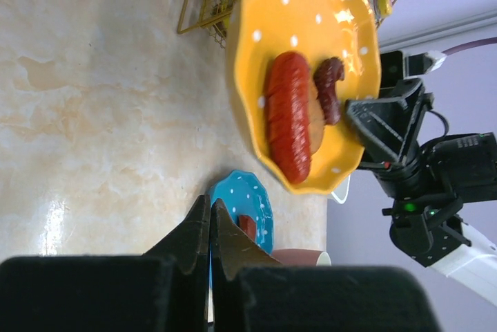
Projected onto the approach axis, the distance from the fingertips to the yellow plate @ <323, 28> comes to 6.8 inches.
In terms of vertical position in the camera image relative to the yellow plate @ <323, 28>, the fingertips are further down.
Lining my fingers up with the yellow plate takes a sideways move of 3.8 inches right.
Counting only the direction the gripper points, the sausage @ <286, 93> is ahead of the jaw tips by 3.4 inches.
